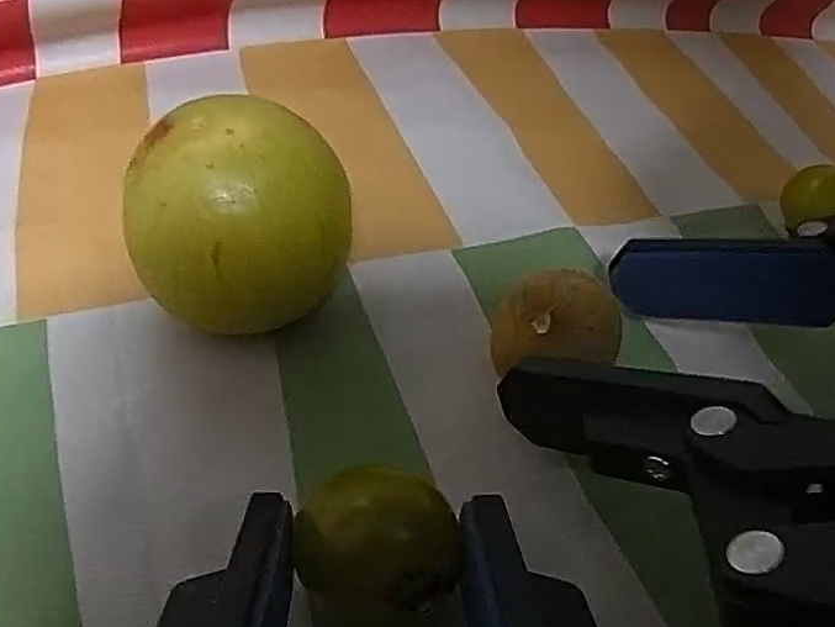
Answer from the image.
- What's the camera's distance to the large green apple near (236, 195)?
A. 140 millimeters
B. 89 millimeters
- A. 140 millimeters
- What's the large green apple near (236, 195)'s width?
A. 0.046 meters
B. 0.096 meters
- A. 0.046 meters
